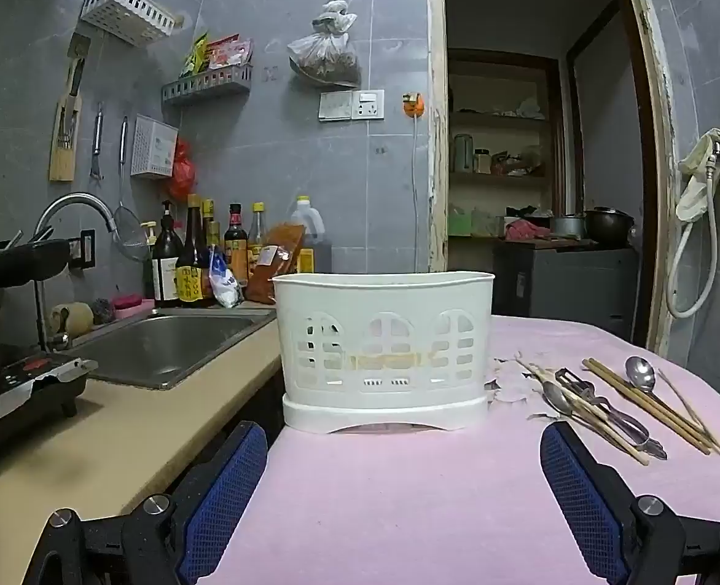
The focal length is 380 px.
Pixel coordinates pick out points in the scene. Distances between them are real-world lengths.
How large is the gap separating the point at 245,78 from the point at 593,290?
4.535ft

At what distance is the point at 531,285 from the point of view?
126.5cm

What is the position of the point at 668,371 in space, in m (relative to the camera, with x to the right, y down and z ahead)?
(0.397, 0.095, 0.361)

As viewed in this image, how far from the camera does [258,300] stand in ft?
2.889

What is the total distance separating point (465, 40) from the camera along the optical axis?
1.894 meters

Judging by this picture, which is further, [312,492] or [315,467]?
[315,467]

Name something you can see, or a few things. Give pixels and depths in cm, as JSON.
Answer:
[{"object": "white caddy", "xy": [386, 351], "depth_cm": 29.2}]

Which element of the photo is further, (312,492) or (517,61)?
(517,61)

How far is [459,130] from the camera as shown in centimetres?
213.4

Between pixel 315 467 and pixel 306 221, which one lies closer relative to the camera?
pixel 315 467

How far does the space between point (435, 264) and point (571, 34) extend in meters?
1.894

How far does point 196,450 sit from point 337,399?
13.4 centimetres

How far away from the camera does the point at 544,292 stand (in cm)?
125.6

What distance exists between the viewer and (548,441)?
0.098 m

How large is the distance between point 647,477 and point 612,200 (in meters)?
1.681

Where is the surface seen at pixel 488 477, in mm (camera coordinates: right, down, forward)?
(87, 127, 226)

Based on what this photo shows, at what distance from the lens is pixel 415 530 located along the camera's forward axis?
180mm

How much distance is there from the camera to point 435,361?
29.6cm
